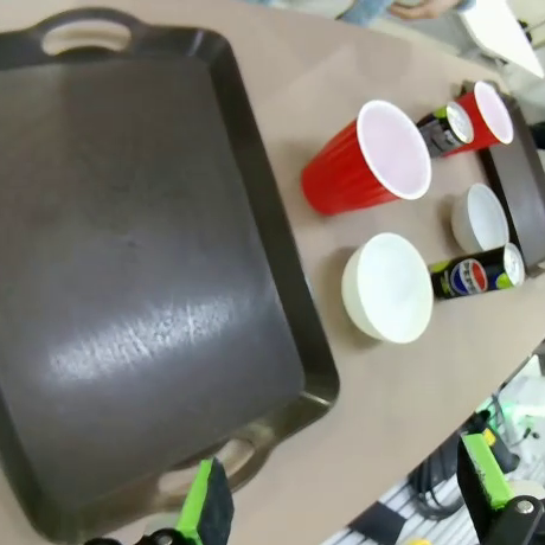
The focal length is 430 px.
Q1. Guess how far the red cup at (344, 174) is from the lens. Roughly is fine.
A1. It's roughly 37 cm from the lens.

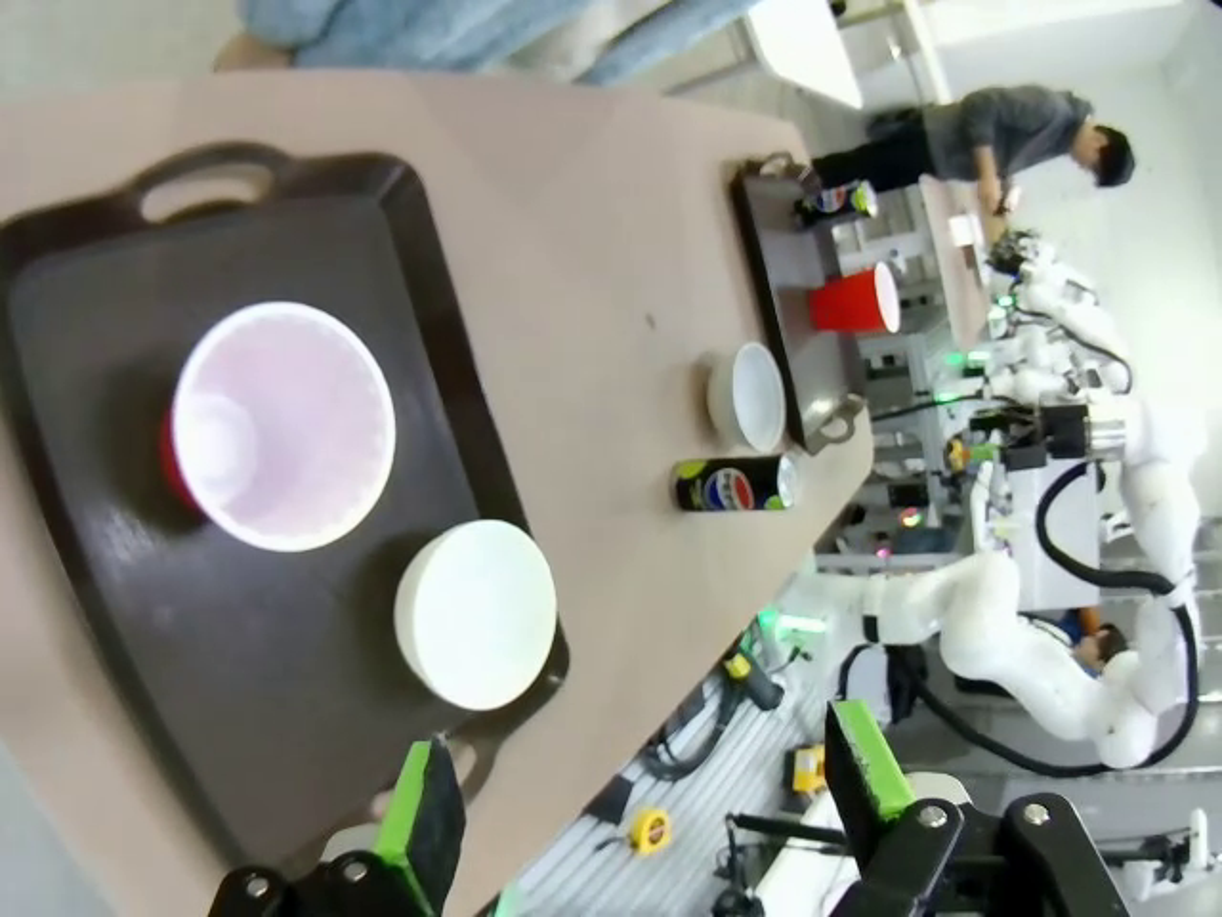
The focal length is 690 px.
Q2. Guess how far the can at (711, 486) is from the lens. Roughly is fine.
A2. It's roughly 62 cm from the lens.

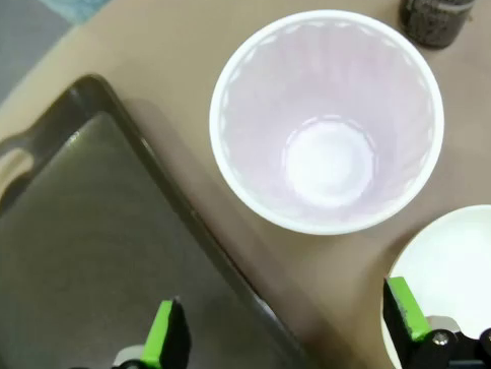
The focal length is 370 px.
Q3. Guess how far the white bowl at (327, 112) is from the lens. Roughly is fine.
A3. It's roughly 24 cm from the lens.

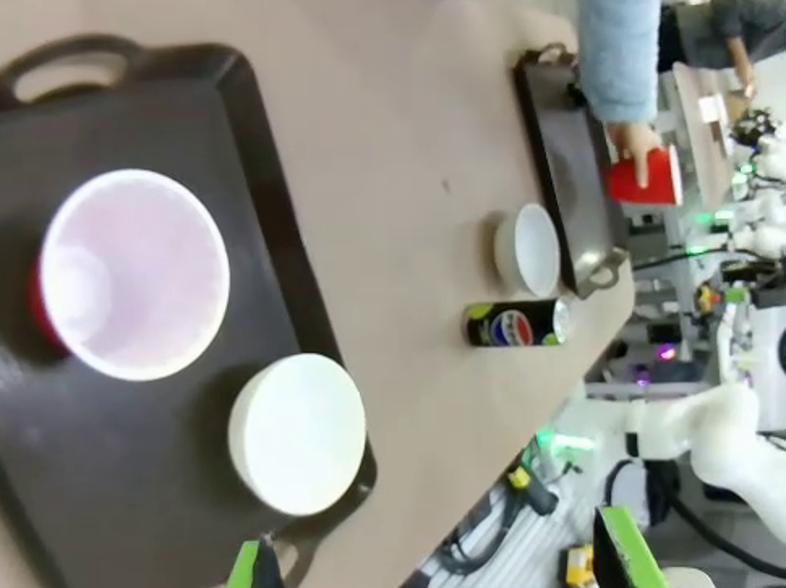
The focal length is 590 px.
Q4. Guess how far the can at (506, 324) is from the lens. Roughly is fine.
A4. It's roughly 61 cm from the lens.

